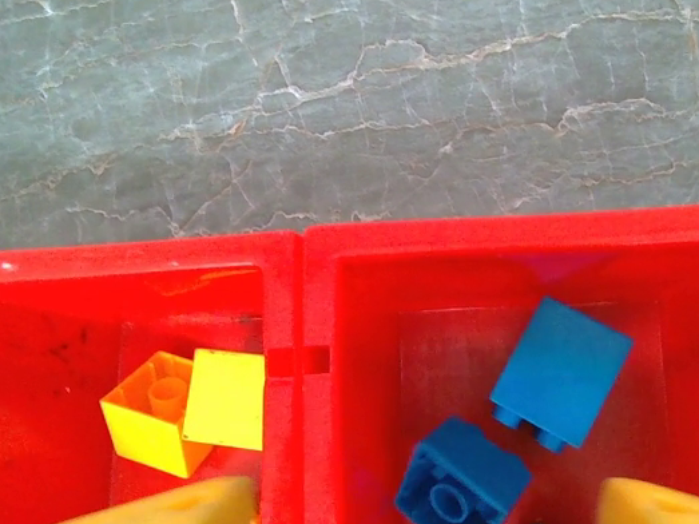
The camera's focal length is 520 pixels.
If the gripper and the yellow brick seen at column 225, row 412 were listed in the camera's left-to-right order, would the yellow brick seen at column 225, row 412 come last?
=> no
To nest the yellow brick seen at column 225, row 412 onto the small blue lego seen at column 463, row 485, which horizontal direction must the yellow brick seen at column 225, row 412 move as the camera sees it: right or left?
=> right
